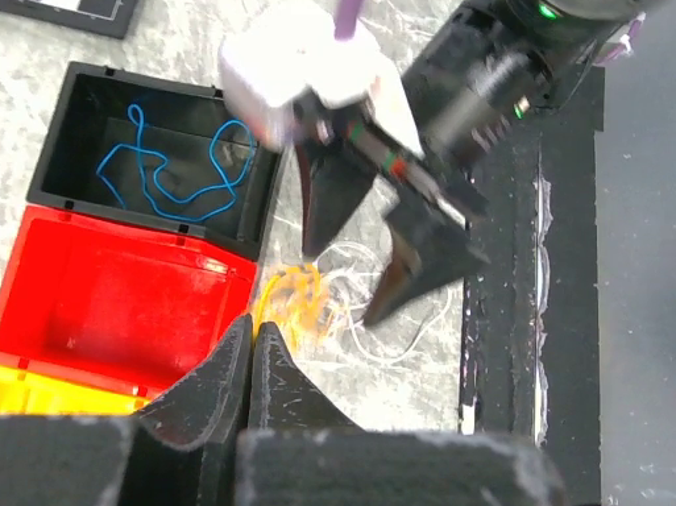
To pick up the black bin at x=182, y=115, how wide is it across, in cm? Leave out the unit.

12

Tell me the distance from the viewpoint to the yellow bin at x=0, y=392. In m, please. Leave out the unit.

0.38

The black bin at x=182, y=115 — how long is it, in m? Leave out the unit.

0.18

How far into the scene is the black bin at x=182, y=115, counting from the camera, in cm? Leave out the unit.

44

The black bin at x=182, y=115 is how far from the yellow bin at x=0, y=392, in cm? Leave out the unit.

26

